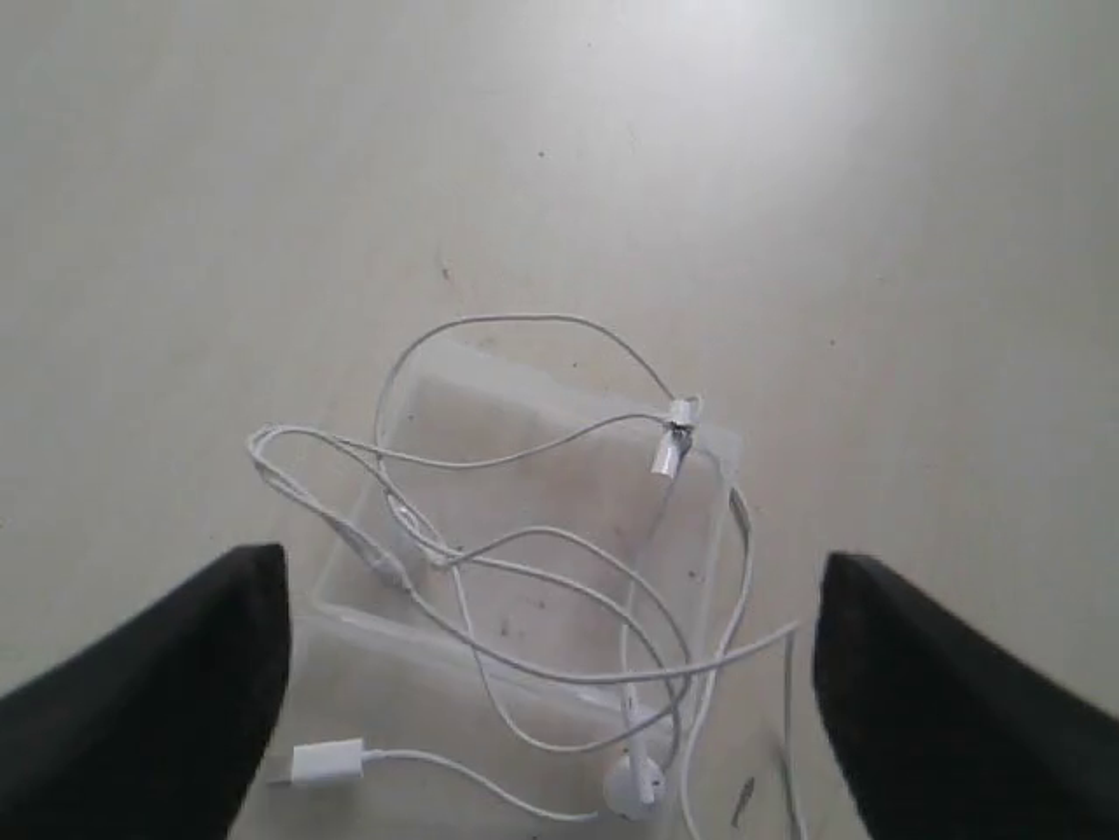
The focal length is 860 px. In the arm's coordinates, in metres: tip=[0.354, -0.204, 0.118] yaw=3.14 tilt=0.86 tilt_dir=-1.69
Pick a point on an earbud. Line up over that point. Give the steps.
Earbud: pixel (639, 784)
Where the gripper would land: (490, 732)
Error right in the picture: about 0.041 m
Error up in the picture: about -0.013 m
Picture right, in the arm's axes = (cos(yaw), sin(yaw)) = (cos(3.14), sin(3.14)) = (-1.000, 0.002)
Picture up, in the arm's axes = (-sin(yaw), cos(yaw)) = (-0.002, -1.000)
Move = error right * picture right + error up * picture up = 0.041 * (-1.000, 0.002) + (-0.013) * (-0.002, -1.000) = (-0.041, 0.013) m
New position = tip + move = (0.354, -0.204) + (-0.041, 0.013) = (0.313, -0.191) m
Length of the move = sqrt((-0.041)^2 + 0.013^2) = 0.043 m
Lined up before the move (within 0.02 m)? 0.043 >= 0.02, so no
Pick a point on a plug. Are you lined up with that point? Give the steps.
Plug: pixel (329, 762)
Where the gripper would land: (490, 732)
Error right in the picture: about -0.043 m
Error up in the picture: about -0.008 m
Picture right, in the arm's axes = (cos(yaw), sin(yaw)) = (cos(3.14), sin(3.14)) = (-1.000, 0.002)
Picture up, in the arm's axes = (-sin(yaw), cos(yaw)) = (-0.002, -1.000)
Move = error right * picture right + error up * picture up = -0.043 * (-1.000, 0.002) + (-0.008) * (-0.002, -1.000) = (0.043, 0.008) m
New position = tip + move = (0.354, -0.204) + (0.043, 0.008) = (0.397, -0.196) m
Length of the move = sqrt(0.043^2 + 0.008^2) = 0.044 m
Lined up (within 0.02 m)? 0.044 >= 0.02, so no
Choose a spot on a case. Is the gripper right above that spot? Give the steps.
Case: pixel (577, 473)
Where the gripper would land: (490, 732)
Error right in the picture: about 0.025 m
Error up in the picture: about 0.079 m
Picture right, in the arm's axes = (cos(yaw), sin(yaw)) = (cos(3.14), sin(3.14)) = (-1.000, 0.002)
Picture up, in the arm's axes = (-sin(yaw), cos(yaw)) = (-0.002, -1.000)
Move = error right * picture right + error up * picture up = 0.025 * (-1.000, 0.002) + 0.079 * (-0.002, -1.000) = (-0.025, -0.079) m
New position = tip + move = (0.354, -0.204) + (-0.025, -0.079) = (0.329, -0.283) m
Length of the move = sqrt((-0.025)^2 + (-0.079)^2) = 0.083 m
Lined up (within 0.02 m)? 0.083 >= 0.02, so no
